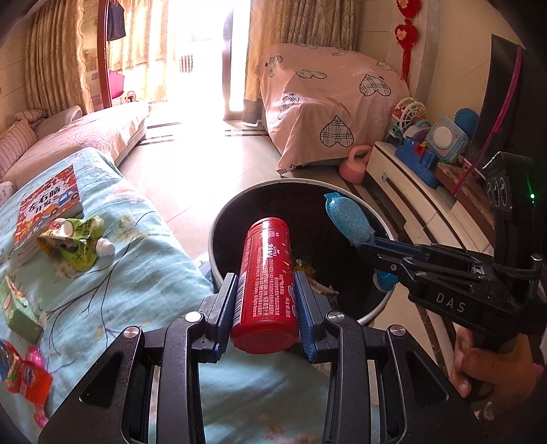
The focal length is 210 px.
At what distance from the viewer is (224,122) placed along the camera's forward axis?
2001 millimetres

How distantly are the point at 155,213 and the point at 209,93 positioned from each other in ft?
10.310

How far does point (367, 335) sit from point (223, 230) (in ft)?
0.609

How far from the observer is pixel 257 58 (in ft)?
4.685

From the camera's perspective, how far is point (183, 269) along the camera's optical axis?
197 millimetres

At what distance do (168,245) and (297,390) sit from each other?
0.630 feet

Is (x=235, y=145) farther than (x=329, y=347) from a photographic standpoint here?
Yes

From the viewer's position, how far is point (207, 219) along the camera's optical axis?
0.988 meters

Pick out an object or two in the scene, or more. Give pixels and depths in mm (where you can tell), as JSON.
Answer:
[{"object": "white cabinet", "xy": [410, 191], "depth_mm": 811}, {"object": "red cylindrical can", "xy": [266, 273], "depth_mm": 105}, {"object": "red packet", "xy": [23, 376]}, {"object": "blue package", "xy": [347, 219], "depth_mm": 176}, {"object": "green carton", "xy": [18, 314]}, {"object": "light-blue cloth", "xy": [143, 260], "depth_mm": 199}]

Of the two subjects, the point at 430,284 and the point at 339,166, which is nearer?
the point at 430,284

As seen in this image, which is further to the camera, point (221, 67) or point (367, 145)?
point (221, 67)

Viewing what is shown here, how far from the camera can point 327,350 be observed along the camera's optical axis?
0.064 meters

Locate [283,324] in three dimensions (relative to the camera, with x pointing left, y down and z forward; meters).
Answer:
(-0.009, 0.042, 0.081)

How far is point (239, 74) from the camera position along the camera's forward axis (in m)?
1.698

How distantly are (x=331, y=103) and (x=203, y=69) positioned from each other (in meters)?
2.621

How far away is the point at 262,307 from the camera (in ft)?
0.285

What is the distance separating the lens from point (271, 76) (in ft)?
4.357

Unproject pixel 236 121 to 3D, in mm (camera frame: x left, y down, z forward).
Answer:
(283, -1089, 2026)
